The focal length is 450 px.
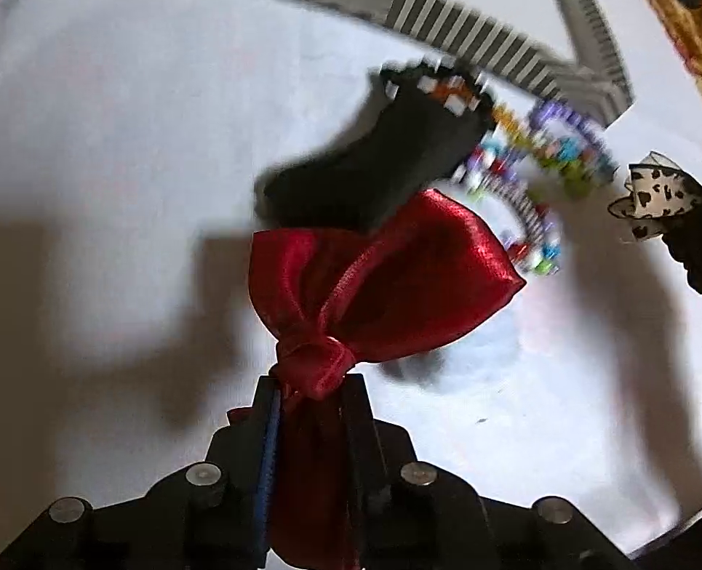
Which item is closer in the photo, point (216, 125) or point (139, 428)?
point (139, 428)

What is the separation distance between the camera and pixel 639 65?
0.380 m

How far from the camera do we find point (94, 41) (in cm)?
19.7

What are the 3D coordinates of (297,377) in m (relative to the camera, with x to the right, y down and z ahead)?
(-0.013, 0.023, 0.110)

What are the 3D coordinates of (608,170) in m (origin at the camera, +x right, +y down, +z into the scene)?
(0.190, -0.081, 0.281)

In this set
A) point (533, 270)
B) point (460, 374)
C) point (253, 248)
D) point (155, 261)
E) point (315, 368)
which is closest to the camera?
point (315, 368)

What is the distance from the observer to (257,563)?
61mm

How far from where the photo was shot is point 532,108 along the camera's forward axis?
0.276 metres

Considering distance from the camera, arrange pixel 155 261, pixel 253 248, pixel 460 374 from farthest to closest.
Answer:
pixel 460 374
pixel 155 261
pixel 253 248

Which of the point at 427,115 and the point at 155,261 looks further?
the point at 427,115

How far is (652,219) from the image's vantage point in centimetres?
18.8

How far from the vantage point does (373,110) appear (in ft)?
0.762

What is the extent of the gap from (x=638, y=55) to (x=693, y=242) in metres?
0.352

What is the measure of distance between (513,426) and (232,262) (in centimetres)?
15.3

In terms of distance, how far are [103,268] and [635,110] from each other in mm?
439

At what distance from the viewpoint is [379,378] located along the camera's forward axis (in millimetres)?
189

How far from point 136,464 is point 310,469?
0.303 feet

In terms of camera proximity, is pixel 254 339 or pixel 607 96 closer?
pixel 254 339

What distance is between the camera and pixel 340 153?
0.191 m

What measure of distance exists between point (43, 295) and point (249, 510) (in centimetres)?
14.7

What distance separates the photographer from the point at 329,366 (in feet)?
0.365

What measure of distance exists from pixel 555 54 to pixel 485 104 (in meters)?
0.065

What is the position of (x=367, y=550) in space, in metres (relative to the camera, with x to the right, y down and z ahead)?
(0.003, 0.043, 0.063)
